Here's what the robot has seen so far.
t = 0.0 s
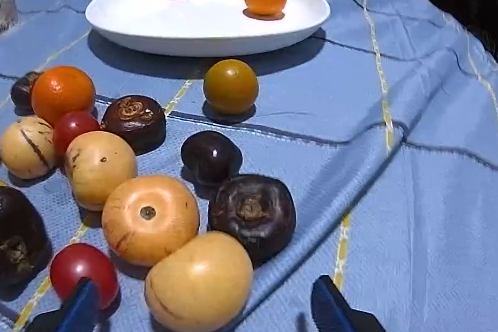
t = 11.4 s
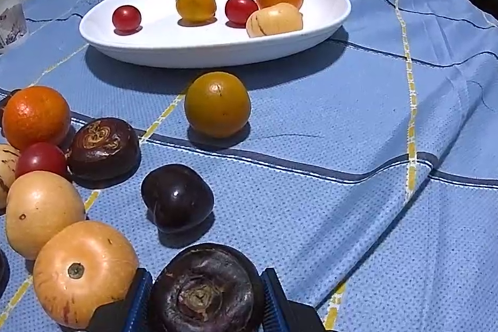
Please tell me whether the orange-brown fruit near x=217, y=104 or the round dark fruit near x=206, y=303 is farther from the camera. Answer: the orange-brown fruit
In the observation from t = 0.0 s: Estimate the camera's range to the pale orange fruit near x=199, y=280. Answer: 4.3 in
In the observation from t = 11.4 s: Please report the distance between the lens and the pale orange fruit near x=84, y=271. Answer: 4.4 in
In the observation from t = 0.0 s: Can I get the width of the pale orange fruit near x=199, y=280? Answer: 1.6 in
